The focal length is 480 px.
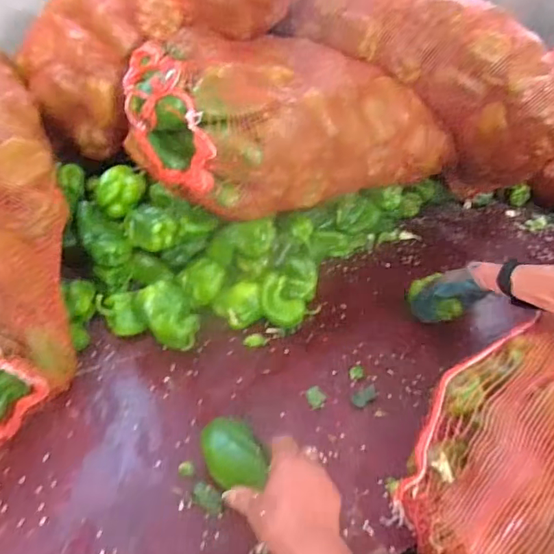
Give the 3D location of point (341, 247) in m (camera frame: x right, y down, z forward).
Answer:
(0.155, -0.070, 1.164)

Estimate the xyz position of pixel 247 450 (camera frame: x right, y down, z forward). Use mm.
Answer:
(-38, 219, 609)

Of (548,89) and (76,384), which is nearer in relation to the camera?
(76,384)

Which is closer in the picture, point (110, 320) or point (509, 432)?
point (509, 432)

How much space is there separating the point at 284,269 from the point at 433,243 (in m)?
0.494

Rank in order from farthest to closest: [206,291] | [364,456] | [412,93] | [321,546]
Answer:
1. [412,93]
2. [206,291]
3. [364,456]
4. [321,546]

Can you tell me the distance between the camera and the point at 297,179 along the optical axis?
33.80 inches

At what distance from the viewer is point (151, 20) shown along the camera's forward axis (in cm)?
88.0

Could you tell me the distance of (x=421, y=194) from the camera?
4.501ft

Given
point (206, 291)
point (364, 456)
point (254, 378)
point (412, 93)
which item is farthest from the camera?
point (412, 93)

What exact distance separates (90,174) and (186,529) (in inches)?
29.80

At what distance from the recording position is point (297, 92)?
824 mm

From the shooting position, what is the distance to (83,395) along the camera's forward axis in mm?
752

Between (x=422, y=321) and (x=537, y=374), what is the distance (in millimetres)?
316

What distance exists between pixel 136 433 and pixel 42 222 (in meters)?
0.343

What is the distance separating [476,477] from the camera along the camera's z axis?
0.589 m

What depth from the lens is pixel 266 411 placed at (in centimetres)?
76.6

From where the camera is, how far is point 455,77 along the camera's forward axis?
3.247ft

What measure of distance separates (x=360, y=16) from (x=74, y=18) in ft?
1.908

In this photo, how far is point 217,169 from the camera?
0.796 m

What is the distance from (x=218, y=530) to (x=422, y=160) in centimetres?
83.8

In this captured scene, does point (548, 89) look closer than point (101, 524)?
No

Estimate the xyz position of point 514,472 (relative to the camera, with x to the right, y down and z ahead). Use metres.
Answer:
(0.285, 0.235, 0.578)
